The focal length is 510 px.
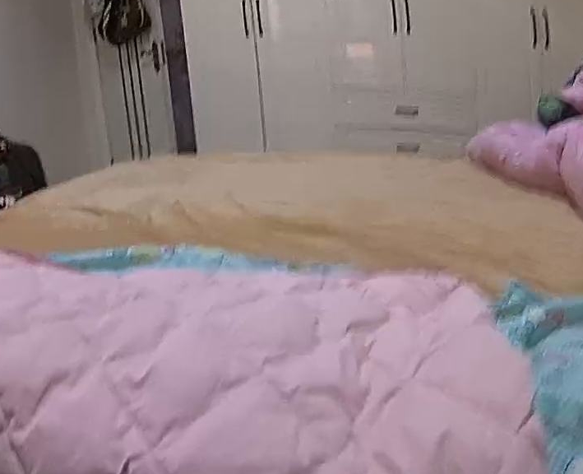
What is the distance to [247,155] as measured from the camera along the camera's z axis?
1.893m

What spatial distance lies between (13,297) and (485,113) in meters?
2.745

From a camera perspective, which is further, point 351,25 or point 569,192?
point 351,25

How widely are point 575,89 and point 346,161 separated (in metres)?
0.818

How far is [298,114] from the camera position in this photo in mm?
2797

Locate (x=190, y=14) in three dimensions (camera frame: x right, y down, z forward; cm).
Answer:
(-51.2, -130.8, 269.0)

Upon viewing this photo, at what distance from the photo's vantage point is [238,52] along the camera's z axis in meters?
2.728

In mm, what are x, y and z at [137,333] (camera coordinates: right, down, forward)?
(-103, 64, 322)

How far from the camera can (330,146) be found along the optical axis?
2822mm

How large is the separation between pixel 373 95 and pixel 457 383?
8.566 feet

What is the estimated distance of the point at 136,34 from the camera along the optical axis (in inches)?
117.85

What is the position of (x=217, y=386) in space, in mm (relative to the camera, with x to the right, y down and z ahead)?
(-41, 84, 276)

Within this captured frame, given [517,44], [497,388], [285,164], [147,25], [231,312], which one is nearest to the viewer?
[497,388]

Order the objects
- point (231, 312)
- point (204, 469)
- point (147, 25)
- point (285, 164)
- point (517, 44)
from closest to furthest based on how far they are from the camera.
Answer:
1. point (204, 469)
2. point (231, 312)
3. point (285, 164)
4. point (517, 44)
5. point (147, 25)

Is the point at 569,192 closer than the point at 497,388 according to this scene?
No

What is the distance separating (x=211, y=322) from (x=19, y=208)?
110.3cm

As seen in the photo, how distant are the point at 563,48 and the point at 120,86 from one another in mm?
2845

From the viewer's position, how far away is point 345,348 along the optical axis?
316mm

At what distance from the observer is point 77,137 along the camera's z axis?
3.382 m

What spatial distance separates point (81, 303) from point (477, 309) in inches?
12.04

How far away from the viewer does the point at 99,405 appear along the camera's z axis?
0.265 meters

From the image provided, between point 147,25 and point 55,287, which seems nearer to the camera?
point 55,287

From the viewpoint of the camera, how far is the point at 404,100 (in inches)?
106.15
